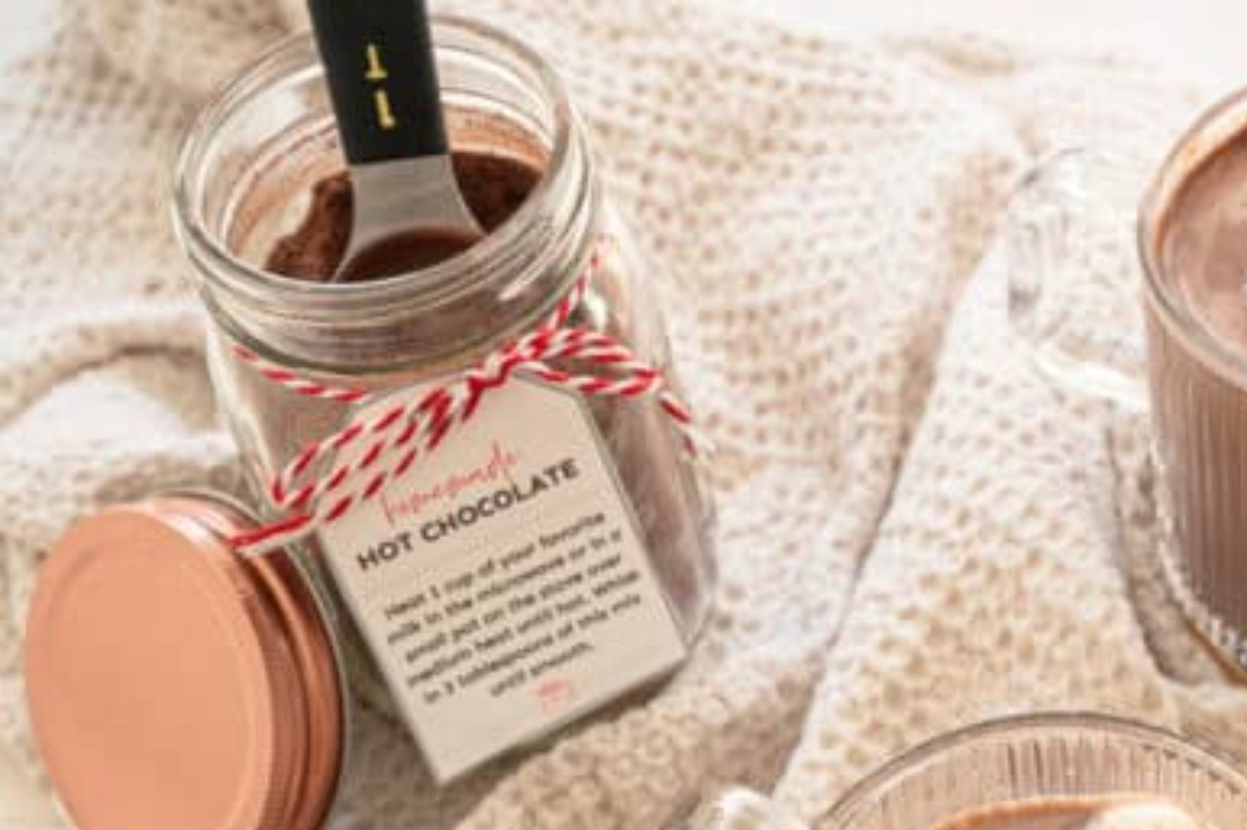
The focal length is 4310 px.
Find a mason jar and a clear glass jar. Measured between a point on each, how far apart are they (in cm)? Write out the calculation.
Mason jar: at (499, 453), depth ≈ 70.7 cm
Clear glass jar: at (440, 298), depth ≈ 68.5 cm
Offset in the image plane ≈ 2.4 cm
Depth offset = 70.7 − 68.5 = 2.2 cm
Straight-line distance = √(offset in the image plane² + depth offset²) = √(2.4² + 2.2²) = 3.3 cm
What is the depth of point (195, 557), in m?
0.716
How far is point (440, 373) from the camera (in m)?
0.695
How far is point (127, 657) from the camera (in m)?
0.732
